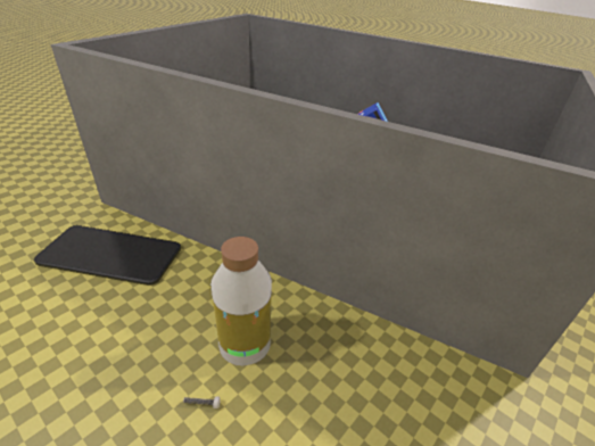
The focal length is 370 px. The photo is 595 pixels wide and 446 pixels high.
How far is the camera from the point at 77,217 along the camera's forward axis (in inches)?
21.15

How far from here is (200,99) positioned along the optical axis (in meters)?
0.38

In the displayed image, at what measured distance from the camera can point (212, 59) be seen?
663mm

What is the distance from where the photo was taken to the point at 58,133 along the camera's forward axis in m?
0.75

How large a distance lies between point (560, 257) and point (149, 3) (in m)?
2.51

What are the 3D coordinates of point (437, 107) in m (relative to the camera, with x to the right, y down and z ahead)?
(0.247, -0.204, 0.634)

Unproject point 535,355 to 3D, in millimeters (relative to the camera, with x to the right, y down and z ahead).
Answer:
(230, 128, 345)

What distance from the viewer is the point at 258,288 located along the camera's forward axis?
31.4 cm

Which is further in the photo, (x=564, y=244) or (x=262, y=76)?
(x=262, y=76)

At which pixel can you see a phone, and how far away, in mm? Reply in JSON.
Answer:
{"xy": [109, 255], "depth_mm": 467}

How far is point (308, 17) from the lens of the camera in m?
2.17

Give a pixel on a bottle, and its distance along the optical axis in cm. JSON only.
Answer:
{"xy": [242, 303], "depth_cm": 31.0}

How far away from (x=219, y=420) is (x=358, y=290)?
0.19m

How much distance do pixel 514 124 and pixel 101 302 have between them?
652mm

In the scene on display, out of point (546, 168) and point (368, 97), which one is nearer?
point (546, 168)

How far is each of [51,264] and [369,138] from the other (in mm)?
399

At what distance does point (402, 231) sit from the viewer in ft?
1.12

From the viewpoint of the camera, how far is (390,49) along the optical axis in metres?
0.62

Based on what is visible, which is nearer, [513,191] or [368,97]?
[513,191]
